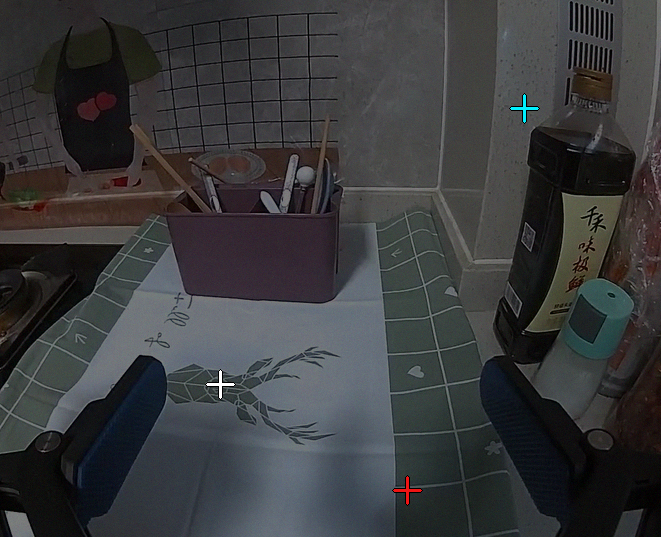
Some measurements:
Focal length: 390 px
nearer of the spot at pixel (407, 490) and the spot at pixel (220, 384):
the spot at pixel (407, 490)
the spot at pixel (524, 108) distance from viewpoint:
29.4 cm
